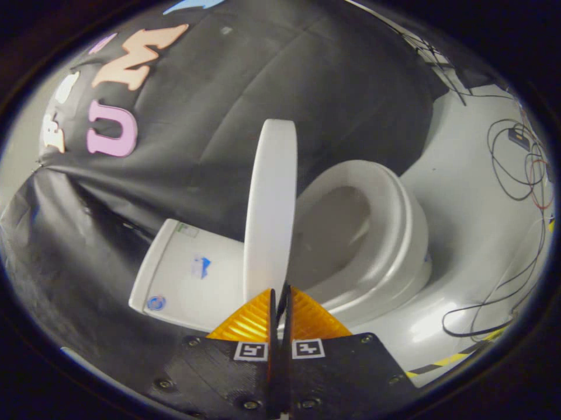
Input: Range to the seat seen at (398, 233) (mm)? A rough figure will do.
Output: 219 millimetres
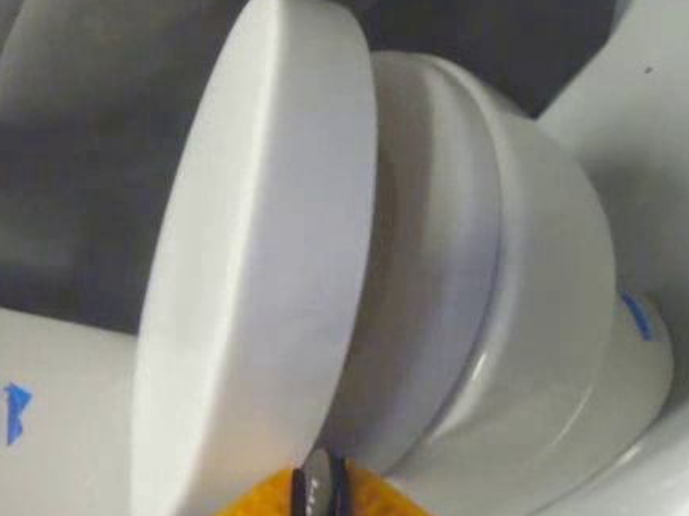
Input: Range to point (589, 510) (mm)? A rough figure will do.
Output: 410 millimetres
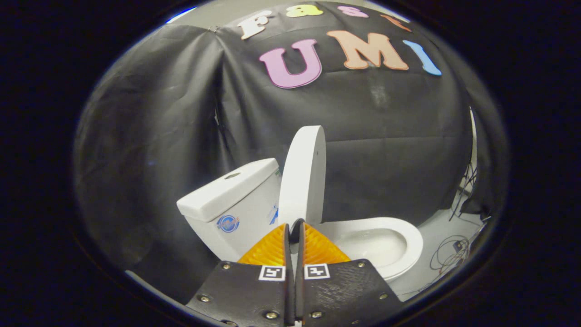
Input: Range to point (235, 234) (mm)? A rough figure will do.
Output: 255 millimetres
